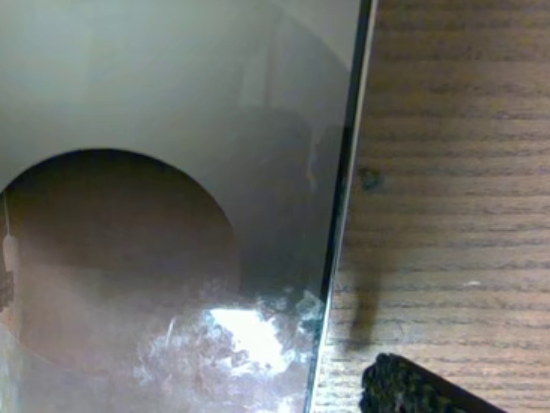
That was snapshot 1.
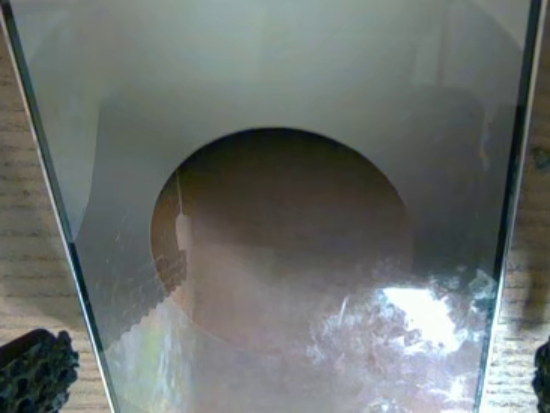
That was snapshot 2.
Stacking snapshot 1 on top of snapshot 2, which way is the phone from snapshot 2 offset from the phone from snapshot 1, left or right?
right
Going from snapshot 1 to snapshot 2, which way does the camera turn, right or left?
left
